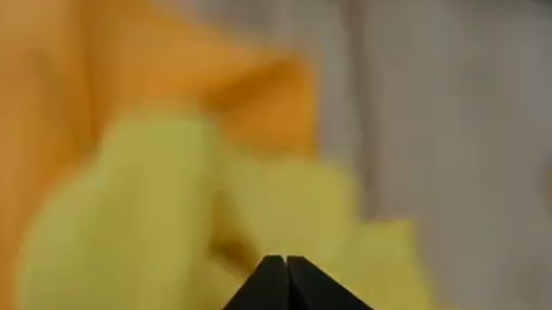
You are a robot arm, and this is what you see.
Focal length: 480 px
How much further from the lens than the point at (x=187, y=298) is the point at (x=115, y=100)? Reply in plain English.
Estimated 6.3 cm.
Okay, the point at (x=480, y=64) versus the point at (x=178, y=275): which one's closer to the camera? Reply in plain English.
I'd say the point at (x=178, y=275).
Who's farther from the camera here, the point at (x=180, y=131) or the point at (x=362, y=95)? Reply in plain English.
I think the point at (x=362, y=95).
